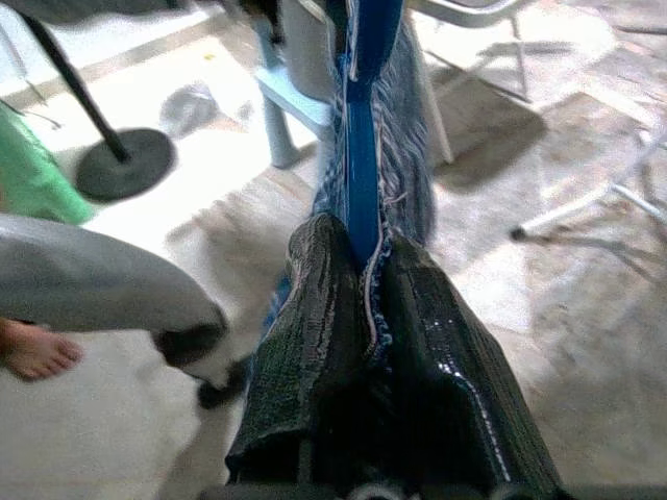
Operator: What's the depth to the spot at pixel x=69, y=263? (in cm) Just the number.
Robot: 38.4
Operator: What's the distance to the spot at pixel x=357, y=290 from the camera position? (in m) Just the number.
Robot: 0.073
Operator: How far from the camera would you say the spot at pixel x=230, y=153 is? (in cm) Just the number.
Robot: 127.2
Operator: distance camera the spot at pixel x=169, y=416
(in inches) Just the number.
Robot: 34.1
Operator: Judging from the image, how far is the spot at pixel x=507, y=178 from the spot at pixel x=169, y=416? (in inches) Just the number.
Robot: 39.7
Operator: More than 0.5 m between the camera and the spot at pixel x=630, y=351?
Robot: yep
